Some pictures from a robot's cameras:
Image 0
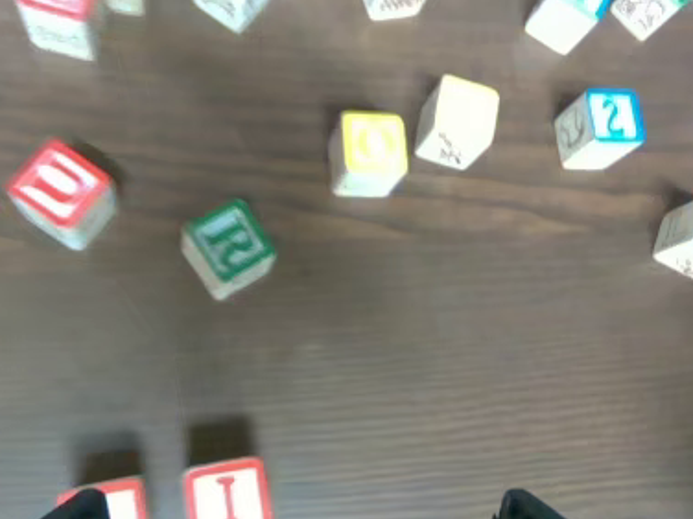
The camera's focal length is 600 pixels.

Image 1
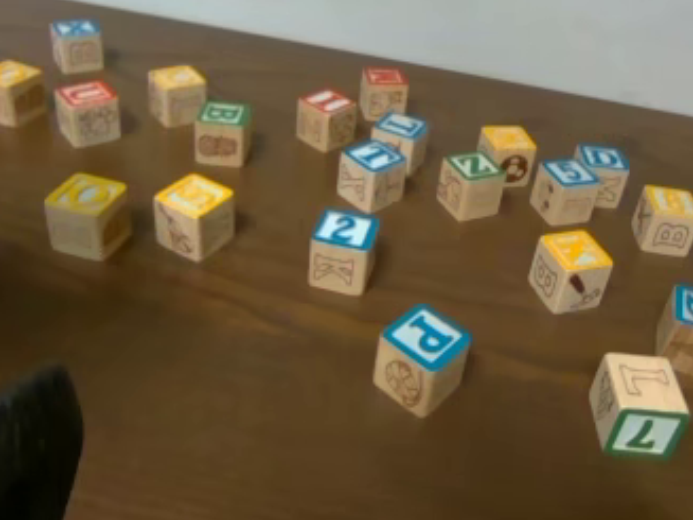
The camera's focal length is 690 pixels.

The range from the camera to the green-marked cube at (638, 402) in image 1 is twenty-eight centimetres.
